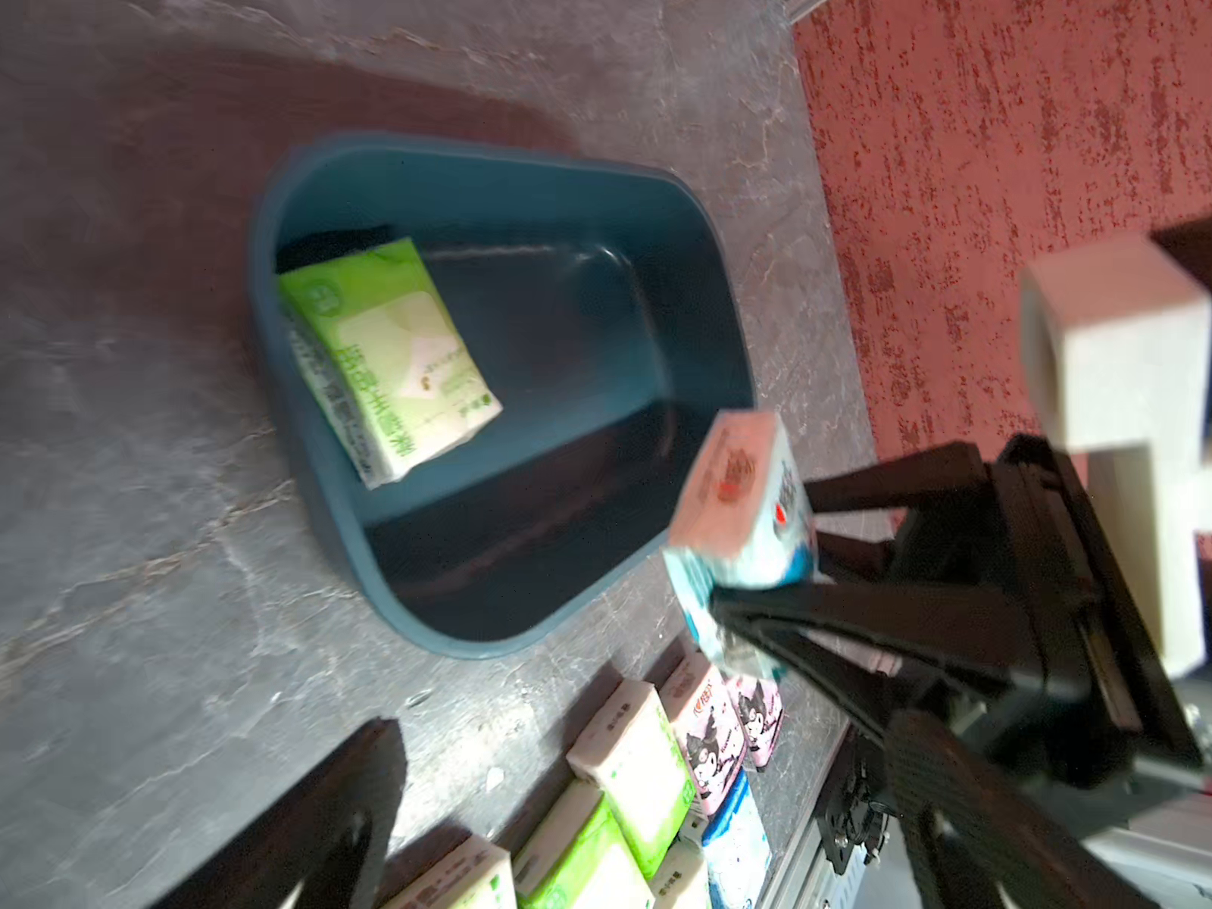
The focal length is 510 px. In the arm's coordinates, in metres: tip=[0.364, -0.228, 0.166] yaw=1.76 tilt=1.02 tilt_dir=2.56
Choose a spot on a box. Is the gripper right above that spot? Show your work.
Box: at (478, 641)
Going straight down, the gripper lands at: (348, 648)
Offset right in the image ≈ 0.015 m
Offset up in the image ≈ 0.006 m
Image right, in the arm's axes = (cos(yaw), sin(yaw)) = (cos(1.76), sin(1.76)) = (-0.188, 0.982)
Image up, in the arm's axes = (-sin(yaw), cos(yaw)) = (-0.982, -0.188)
Move = offset right × image right + offset up × image up = 0.015 × (-0.188, 0.982) + 0.006 × (-0.982, -0.188) = (-0.009, 0.014) m
Goal = tip + move = (0.364, -0.228) + (-0.009, 0.014) = (0.355, -0.214) m
Distance to move = √((-0.009)² + 0.014²) = 0.017 m
Lined up (within 0.02 m)? 0.017 < 0.02, so yes
